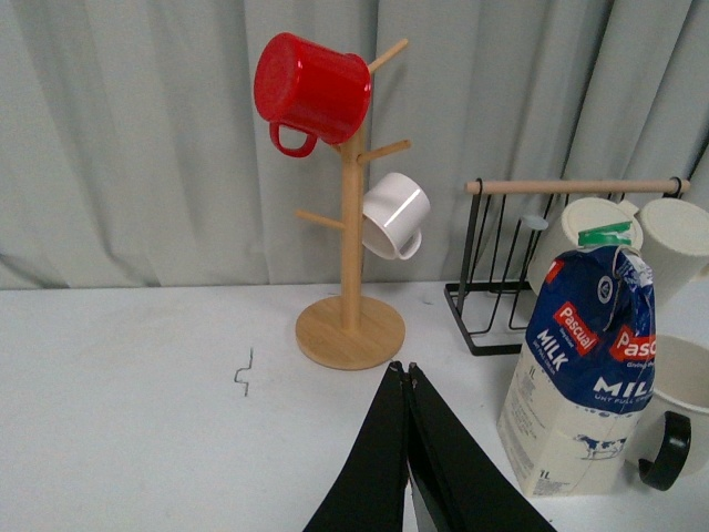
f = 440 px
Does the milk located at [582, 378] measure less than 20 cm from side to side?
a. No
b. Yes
b

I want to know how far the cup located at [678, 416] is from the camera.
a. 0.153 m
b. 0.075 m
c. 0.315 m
c

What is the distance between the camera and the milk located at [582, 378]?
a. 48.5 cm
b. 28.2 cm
b

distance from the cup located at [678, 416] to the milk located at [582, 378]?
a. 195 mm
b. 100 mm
b

